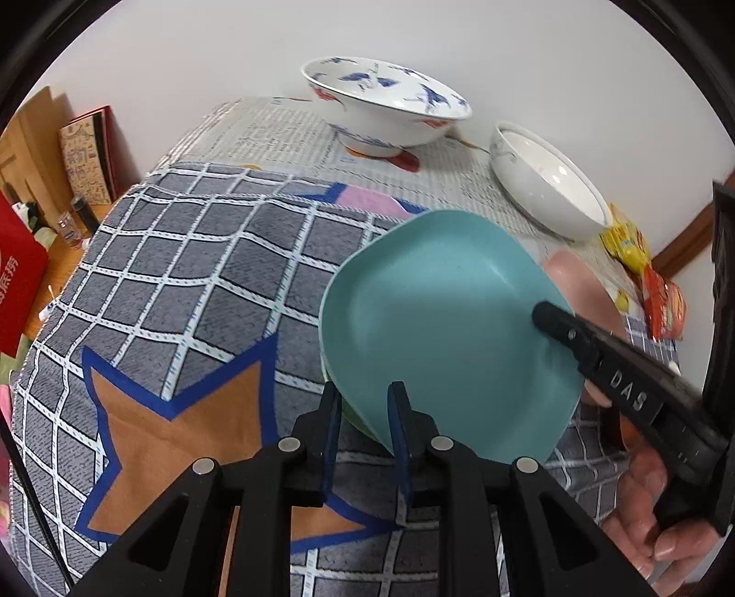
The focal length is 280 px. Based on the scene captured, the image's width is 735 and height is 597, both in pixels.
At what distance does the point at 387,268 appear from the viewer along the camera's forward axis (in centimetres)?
15.1

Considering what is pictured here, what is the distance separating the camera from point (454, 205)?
0.254 m

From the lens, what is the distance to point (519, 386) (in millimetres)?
145

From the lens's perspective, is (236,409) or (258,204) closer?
(236,409)

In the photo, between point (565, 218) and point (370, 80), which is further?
point (370, 80)

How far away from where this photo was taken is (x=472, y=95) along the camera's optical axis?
277 mm

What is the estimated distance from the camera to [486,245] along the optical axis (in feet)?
0.541

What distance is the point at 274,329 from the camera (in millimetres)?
154

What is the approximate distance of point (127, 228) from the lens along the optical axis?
16.1 cm

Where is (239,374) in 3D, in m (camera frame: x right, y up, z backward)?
(-0.064, -0.028, -0.133)

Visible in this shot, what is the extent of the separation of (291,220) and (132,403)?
0.154 metres

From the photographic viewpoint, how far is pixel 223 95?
0.287m

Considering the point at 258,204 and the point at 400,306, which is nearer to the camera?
the point at 400,306

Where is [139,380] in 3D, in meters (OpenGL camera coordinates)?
(-0.112, -0.030, -0.107)

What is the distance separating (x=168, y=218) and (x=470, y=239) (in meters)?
0.221

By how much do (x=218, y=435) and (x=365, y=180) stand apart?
23.5 cm

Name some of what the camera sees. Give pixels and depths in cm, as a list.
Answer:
- teal plate (440, 321): 15.3 cm
- blue-crane bowl (381, 106): 17.4 cm
- white bowl (546, 183): 21.3 cm
- pink plate (579, 280): 23.5 cm

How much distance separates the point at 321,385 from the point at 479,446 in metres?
0.092
